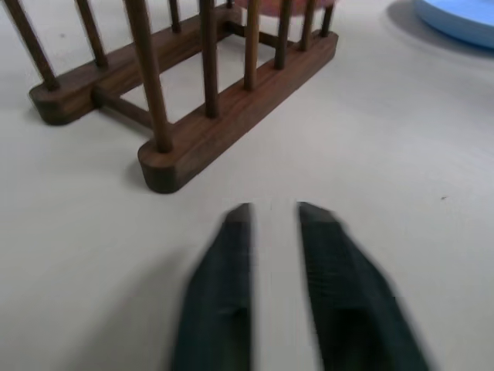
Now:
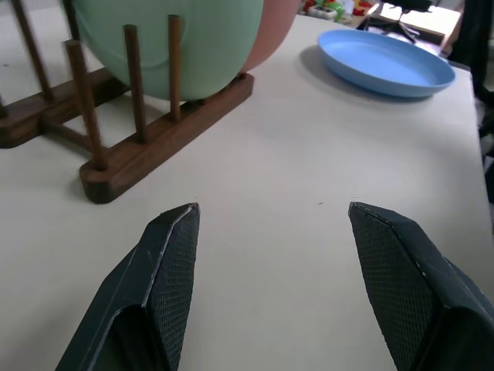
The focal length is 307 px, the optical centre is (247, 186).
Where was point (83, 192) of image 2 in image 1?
[144, 179]
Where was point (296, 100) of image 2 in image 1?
[390, 62]
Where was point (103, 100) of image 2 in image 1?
[162, 67]
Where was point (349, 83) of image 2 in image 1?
[455, 39]
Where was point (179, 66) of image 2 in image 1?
[259, 14]
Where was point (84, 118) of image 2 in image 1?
[144, 83]
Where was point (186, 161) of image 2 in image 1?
[264, 139]
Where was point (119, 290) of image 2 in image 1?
on the gripper
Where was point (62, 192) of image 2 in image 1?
[119, 179]
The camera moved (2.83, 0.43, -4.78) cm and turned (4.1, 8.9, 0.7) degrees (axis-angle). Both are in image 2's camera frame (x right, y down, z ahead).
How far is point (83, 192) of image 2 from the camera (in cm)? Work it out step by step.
Same point in image 1: (144, 179)
Lens distortion: small
Without the rotation = (144, 179) rotated by (-4.1, -8.9, -0.7) degrees = (87, 203)
Parallax in y = 203 - 192 = 11 px
Pixels from centre = 203 - 186 = 17 px
Depth = (focal length · move down - pixels from centre · move ahead) / parallax = (307 · 0.43 - 17 · (-4.78)) / 11 = (132.01 - (-81.26)) / 11 = 213.27 / 11 = 19.4 cm
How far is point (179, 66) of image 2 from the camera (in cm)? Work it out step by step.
Same point in image 1: (259, 14)
Lens distortion: small
Without the rotation = (259, 14) rotated by (-4.1, -8.9, -0.7) degrees = (210, 41)
Parallax in x = 210 - 179 = 31 px
Pixels from centre = 210 - 247 = -37 px
Depth = (focal length · move right - pixels from centre · move ahead) / parallax = (307 · 2.83 - (-37) · (-4.78)) / 31 = (868.81 - 176.86) / 31 = 691.95 / 31 = 22.3 cm
